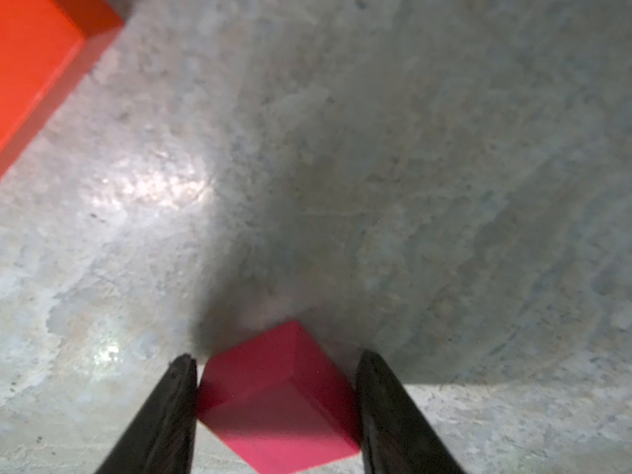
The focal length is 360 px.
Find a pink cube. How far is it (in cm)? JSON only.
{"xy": [276, 406], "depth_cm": 8.4}
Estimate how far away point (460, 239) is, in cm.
8.0
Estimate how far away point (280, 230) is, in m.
0.082
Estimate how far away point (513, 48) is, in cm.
6.3
